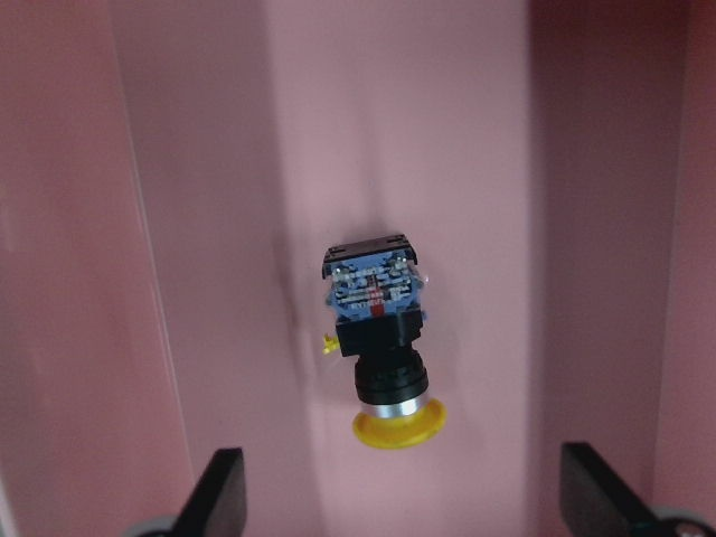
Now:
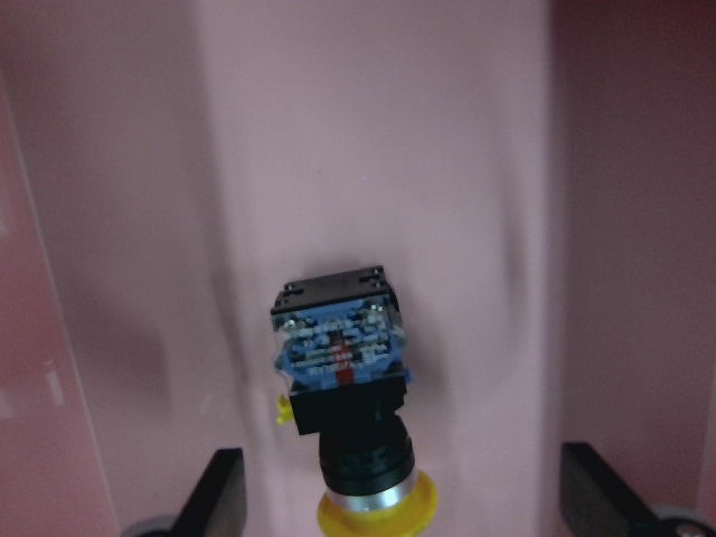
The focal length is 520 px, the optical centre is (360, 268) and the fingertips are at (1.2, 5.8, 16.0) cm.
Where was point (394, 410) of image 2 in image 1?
[413, 340]
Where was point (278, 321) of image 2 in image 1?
[327, 270]
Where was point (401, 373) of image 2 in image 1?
[419, 308]
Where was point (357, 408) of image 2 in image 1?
[386, 335]
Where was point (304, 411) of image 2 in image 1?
[347, 337]
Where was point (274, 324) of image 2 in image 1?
[323, 274]
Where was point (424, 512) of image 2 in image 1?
[436, 420]
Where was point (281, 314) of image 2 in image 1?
[330, 263]
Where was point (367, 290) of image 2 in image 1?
[394, 245]
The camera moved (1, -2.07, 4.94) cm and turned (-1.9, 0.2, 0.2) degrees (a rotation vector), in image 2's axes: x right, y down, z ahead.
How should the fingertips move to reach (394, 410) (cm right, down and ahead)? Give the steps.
Match in image 1: (413, 340)
Lens distortion: small
Corrected for the turn = (413, 340) rotated by (1.9, -0.2, -0.2) degrees = (411, 322)
Shift in y = 322 - 410 = -88 px
Pixels from centre = 322 - 268 = 54 px
Depth = (focal length * move down - pixels from centre * move ahead) / shift = (520 * (-2.07) - 54 * 4.94) / (-88) = (-1076.4 - 266.76) / (-88) = -1343.16 / (-88) = 15.3 cm
Right of the camera = (x - centre x) * depth / focal length = (394 - 360) * 15.3 / 520 = 1.0 cm
Down from the camera = (y - centre y) * depth / focal length = (410 - 268) * 15.3 / 520 = 4.2 cm
From the fingertips = (right, down, depth) - fingertips = (1.0, 4.2, 15.3) - (1.2, 5.8, 16.0) = (-0.2, -1.6, -0.7) cm
Between the fingers? maybe
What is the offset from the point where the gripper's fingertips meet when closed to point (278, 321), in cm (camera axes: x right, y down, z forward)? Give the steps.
Match in image 1: (327, 270)
Lens distortion: small
Corrected for the turn = (327, 270) rotated by (1.9, -0.2, -0.2) degrees = (325, 253)
Shift in y = 253 - 321 = -68 px
Pixels from centre = 253 - 268 = -15 px
Depth = (focal length * move down - pixels from centre * move ahead) / shift = (520 * (-2.07) - (-15) * 4.94) / (-68) = (-1076.4 - (-74.1)) / (-68) = -1002.3 / (-68) = 14.7 cm
Right of the camera = (x - centre x) * depth / focal length = (278 - 360) * 14.7 / 520 = -2.3 cm
Down from the camera = (y - centre y) * depth / focal length = (321 - 268) * 14.7 / 520 = 1.5 cm
From the fingertips = (right, down, depth) - fingertips = (-2.3, 1.5, 14.7) - (1.2, 5.8, 16.0) = (-3.5, -4.3, -1.3) cm
Between the fingers? no
